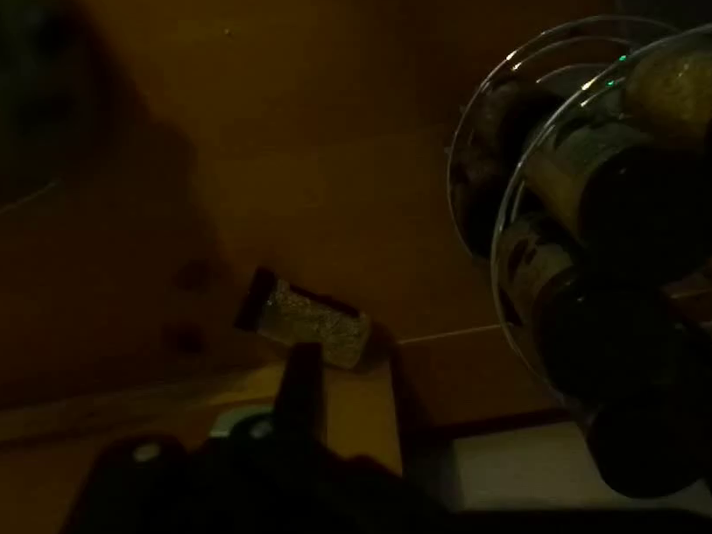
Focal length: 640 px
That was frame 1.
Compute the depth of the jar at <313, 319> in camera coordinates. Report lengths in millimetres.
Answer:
437 mm
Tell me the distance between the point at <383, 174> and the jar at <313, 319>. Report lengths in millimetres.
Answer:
108 mm
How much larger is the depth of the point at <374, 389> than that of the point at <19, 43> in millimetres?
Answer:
122 mm
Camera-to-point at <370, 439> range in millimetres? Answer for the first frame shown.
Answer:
395 mm
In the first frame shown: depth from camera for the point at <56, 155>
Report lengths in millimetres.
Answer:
346 mm
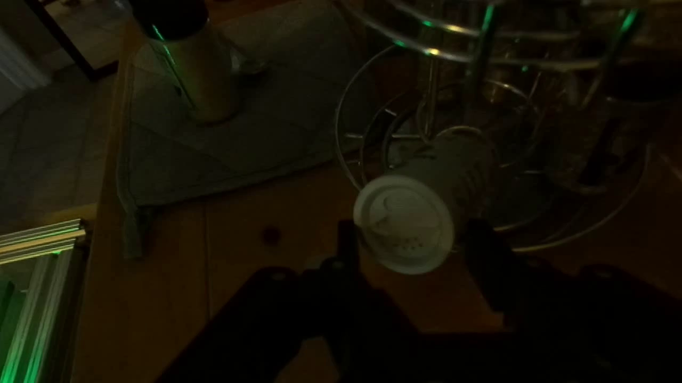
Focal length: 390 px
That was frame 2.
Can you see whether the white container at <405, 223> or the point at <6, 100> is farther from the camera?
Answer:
the point at <6, 100>
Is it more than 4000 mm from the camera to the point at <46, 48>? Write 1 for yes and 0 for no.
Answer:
0
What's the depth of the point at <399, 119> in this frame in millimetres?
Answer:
277 mm
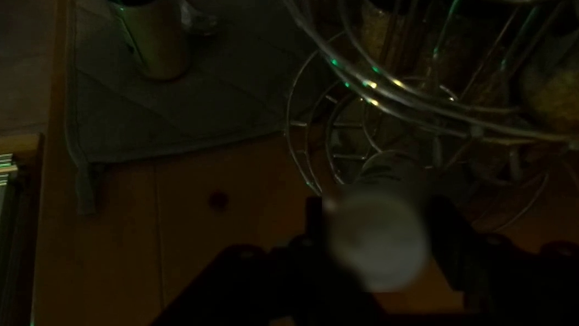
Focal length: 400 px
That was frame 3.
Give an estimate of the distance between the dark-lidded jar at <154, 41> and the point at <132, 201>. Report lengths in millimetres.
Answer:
114 mm
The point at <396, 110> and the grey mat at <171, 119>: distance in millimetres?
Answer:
207 mm
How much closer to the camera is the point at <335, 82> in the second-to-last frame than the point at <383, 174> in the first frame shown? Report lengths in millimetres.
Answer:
104 mm
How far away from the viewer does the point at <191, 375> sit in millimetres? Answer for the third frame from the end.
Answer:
478 mm
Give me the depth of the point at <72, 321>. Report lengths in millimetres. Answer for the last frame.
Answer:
253 mm
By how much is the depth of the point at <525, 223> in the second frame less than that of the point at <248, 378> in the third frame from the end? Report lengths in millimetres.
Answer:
234 mm
